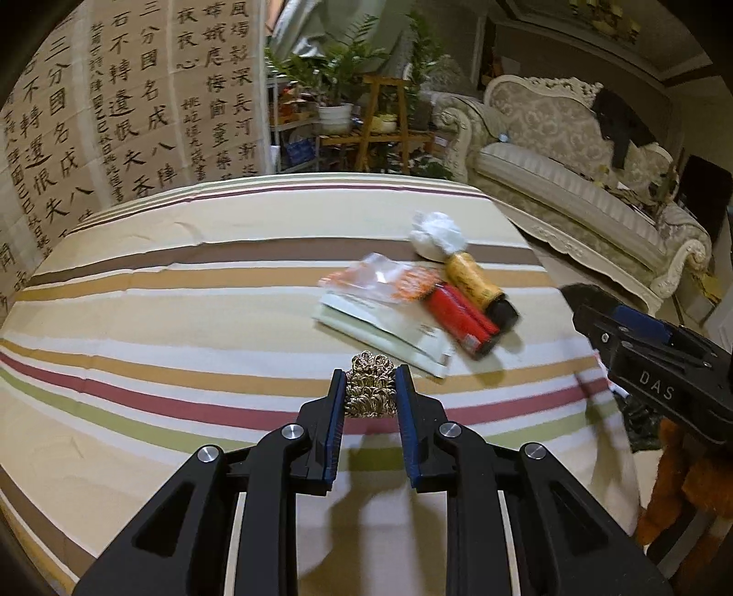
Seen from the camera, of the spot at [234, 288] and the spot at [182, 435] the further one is the spot at [234, 288].
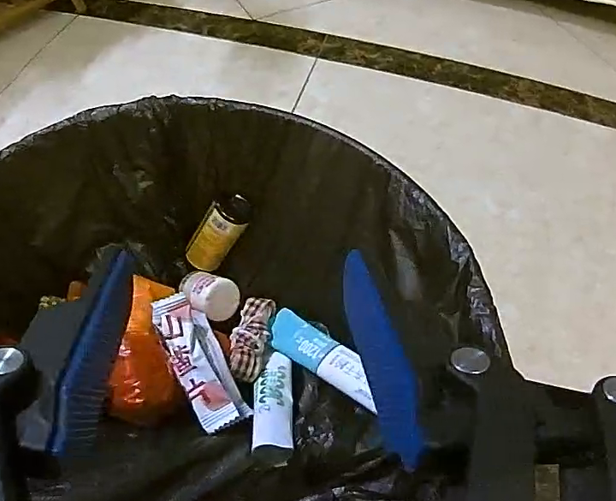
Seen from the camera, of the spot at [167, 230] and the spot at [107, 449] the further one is the spot at [167, 230].
